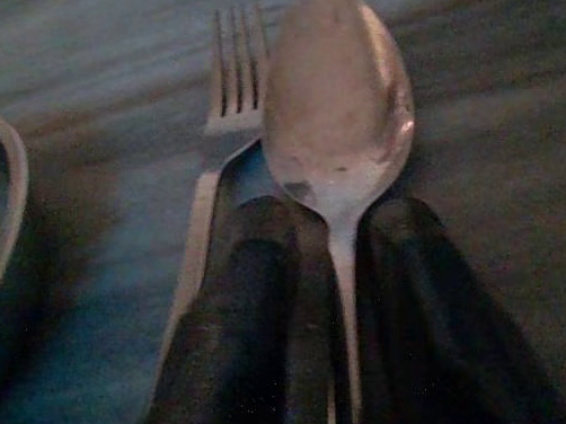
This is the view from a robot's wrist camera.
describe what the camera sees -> A dim, slightly blurry view of a metal fork and spoon side by side on a wood-grain surface, with two dark gripper fingers coming in from the bottom and part of a curved rim at the left edge.
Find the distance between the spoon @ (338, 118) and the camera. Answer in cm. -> 11.4 centimeters
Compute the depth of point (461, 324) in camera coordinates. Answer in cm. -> 6.9 centimeters
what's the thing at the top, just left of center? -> It's a metal fork with its tines pointing up.
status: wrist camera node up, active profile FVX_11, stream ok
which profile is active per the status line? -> The active profile is FVX_11.
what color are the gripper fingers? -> black
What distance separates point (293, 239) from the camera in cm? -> 9.3 centimeters
